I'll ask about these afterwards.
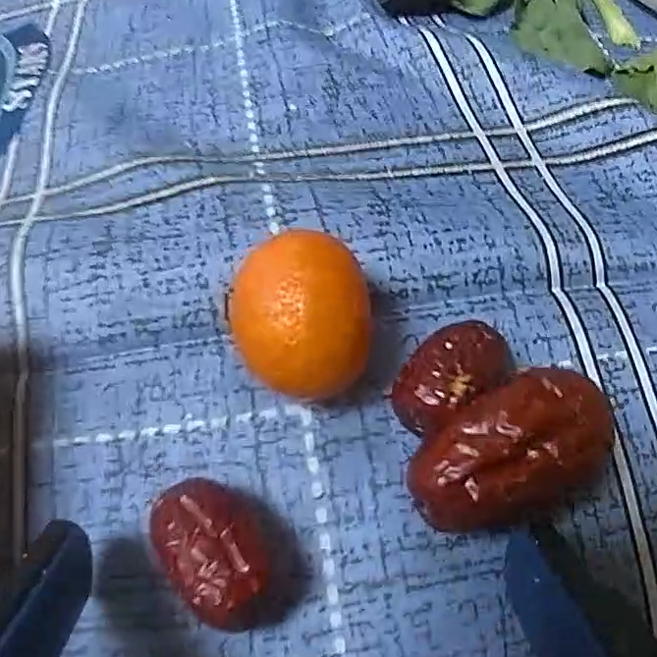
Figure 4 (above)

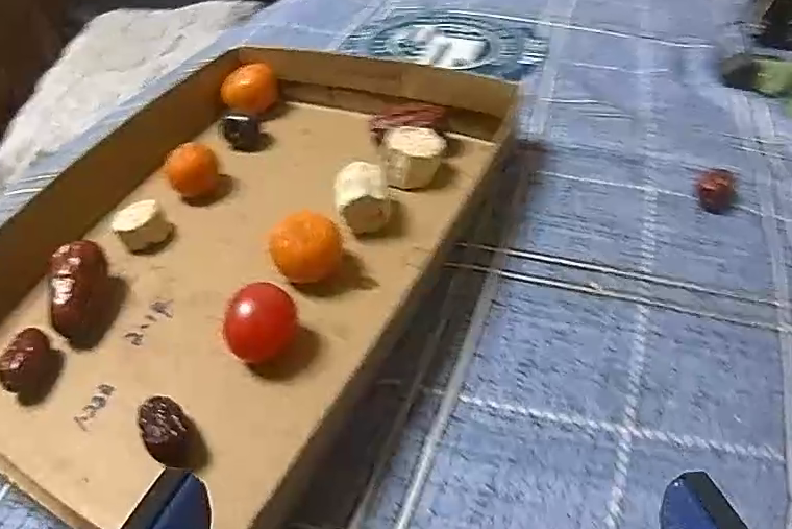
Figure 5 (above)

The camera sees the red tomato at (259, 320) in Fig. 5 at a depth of 234mm.
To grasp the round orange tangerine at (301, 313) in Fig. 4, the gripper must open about 28mm.
